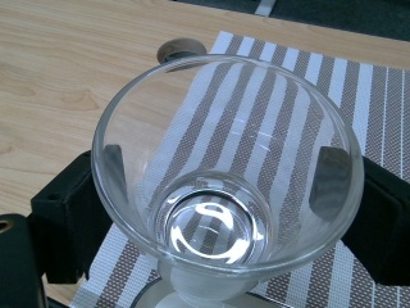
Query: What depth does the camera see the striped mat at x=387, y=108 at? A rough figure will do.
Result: The depth of the striped mat at x=387, y=108 is 236 mm.
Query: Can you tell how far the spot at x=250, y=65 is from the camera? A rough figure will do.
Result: From the look of it, the spot at x=250, y=65 is 91 mm from the camera.
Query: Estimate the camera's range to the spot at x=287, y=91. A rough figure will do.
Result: The depth of the spot at x=287, y=91 is 91 mm.
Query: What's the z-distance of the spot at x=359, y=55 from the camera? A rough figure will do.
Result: Looking through the camera, the spot at x=359, y=55 is about 271 mm away.
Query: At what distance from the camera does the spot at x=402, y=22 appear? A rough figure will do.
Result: The spot at x=402, y=22 is at a depth of 1320 mm.
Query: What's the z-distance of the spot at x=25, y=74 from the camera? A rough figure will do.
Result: Along the camera's viewing axis, the spot at x=25, y=74 is 267 mm out.
